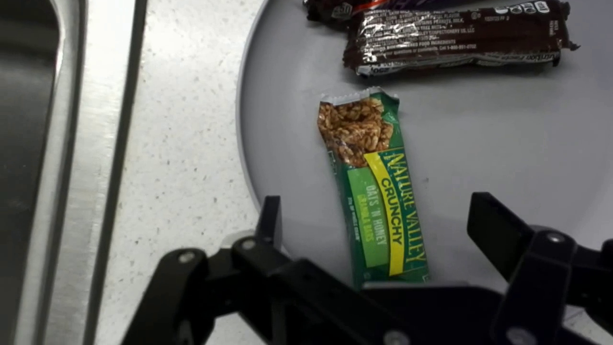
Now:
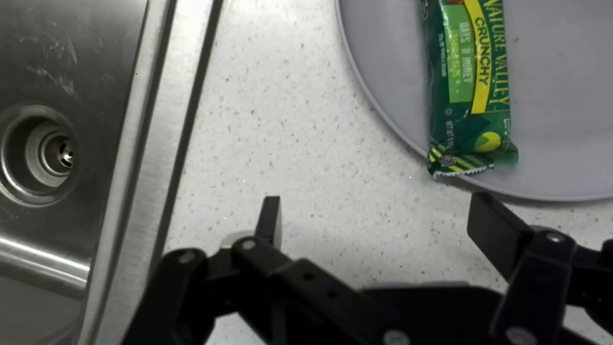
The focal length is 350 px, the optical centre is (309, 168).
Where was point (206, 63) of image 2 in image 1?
[110, 227]
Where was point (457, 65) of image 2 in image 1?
[369, 230]
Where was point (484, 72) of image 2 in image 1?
[397, 231]
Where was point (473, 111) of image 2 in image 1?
[391, 272]
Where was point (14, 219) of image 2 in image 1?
out of view
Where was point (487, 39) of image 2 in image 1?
[395, 199]
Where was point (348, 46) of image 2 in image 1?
[260, 207]
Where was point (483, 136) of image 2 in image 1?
hidden
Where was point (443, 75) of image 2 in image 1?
[357, 239]
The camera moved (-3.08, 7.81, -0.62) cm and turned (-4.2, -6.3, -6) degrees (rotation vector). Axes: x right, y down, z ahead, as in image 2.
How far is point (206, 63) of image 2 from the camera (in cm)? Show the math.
Match in image 1: (110, 227)
Lens distortion: small
Corrected for the turn = (110, 227) rotated by (4.2, 6.3, 6) degrees = (156, 181)
Parallax in y = 181 - 63 = 118 px
Pixels from centre = 181 - 168 = 13 px
Depth = (focal length · move down - pixels from centre · move ahead) / parallax = (350 · 7.81 - 13 · (-0.62)) / 118 = (2733.5 - (-8.06)) / 118 = 2741.56 / 118 = 23.2 cm
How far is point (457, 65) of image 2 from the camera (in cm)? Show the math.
Match in image 1: (369, 230)
Lens distortion: small
Corrected for the turn = (369, 230) rotated by (4.2, 6.3, 6) degrees = (403, 213)
Parallax in y = 213 - 65 = 148 px
Pixels from centre = 213 - 168 = 45 px
Depth = (focal length · move down - pixels from centre · move ahead) / parallax = (350 · 7.81 - 45 · (-0.62)) / 148 = (2733.5 - (-27.9)) / 148 = 2761.4 / 148 = 18.7 cm
